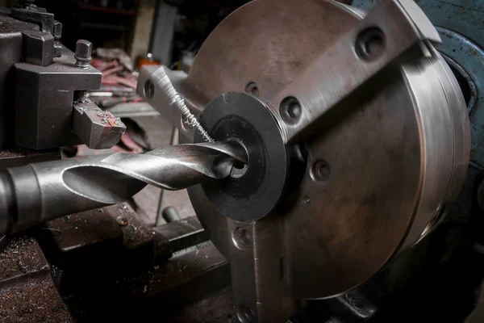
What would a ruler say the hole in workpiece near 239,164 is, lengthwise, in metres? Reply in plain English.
The longest side of the hole in workpiece near 239,164 is approximately 0.042 m.
